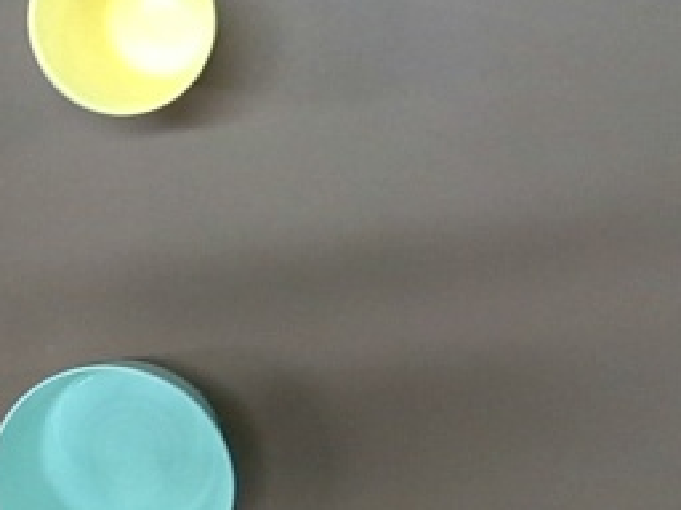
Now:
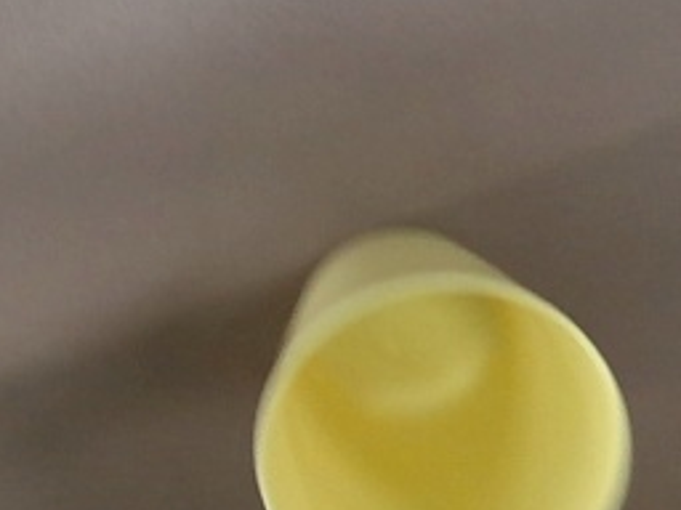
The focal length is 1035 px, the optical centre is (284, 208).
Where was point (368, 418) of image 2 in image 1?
[127, 68]
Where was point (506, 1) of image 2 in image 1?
out of view
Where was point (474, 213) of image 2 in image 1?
out of view
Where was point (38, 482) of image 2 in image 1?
out of view
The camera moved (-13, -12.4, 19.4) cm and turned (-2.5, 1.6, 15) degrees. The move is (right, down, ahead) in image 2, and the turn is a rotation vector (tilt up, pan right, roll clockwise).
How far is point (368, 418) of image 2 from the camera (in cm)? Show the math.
Same point in image 1: (127, 68)
Lens distortion: small
Corrected for the turn = (127, 68) rotated by (2.5, -1.6, -15) degrees = (59, 71)
Shift in y = 71 - 418 = -347 px
Pixels from centre = 71 - 208 = -137 px
Depth = (focal length * move down - pixels from centre * move ahead) / shift = (1035 * (-12.4) - (-137) * 19.4) / (-347) = (-12834 - (-2657.8)) / (-347) = -10176.2 / (-347) = 29.3 cm
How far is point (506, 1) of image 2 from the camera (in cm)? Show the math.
Same point in image 1: out of view, so can't triangulate
Depth by eye ~ 27.3 cm
